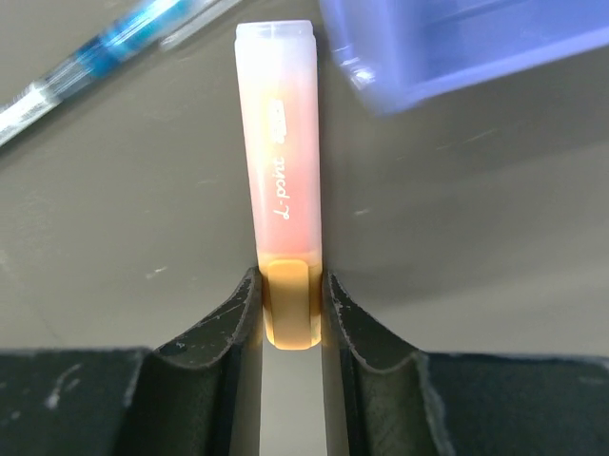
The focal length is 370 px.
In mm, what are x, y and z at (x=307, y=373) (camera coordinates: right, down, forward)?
(2, 67, 173)

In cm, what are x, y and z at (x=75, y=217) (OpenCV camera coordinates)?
(-8.7, -0.5, 14.0)

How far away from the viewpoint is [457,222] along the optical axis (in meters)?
0.138

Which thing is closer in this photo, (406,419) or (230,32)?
(406,419)

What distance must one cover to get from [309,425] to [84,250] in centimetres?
13.5

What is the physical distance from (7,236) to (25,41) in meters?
0.074

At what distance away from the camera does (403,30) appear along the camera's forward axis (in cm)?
10.9

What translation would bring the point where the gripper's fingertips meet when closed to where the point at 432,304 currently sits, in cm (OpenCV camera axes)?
(5.7, 1.0, 0.6)

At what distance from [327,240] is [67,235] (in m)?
0.101

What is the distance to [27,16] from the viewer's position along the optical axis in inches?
4.37

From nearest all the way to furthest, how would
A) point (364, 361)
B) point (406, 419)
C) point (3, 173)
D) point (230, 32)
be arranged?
point (406, 419) < point (364, 361) < point (230, 32) < point (3, 173)

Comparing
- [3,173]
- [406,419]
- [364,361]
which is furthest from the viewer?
[3,173]

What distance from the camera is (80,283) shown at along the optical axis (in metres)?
0.154

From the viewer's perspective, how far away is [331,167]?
0.130 meters

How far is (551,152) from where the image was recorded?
0.126m

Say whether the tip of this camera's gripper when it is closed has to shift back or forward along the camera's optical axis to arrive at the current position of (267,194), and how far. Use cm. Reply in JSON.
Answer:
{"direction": "back", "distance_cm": 2.9}

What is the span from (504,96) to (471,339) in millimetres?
102

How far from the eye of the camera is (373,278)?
15.0 centimetres

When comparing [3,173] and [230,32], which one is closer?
[230,32]

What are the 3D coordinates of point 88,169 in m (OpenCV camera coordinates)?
(-0.077, -0.022, 0.132)

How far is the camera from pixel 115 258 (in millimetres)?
148

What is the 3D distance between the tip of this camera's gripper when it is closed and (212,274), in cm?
3.3

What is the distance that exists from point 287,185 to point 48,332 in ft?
0.439

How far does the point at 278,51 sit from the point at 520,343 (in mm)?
155

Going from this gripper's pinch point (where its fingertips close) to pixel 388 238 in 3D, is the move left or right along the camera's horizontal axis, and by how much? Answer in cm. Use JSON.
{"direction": "right", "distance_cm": 3.6}

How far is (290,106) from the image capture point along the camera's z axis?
110 millimetres

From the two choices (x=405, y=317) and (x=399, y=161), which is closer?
(x=399, y=161)
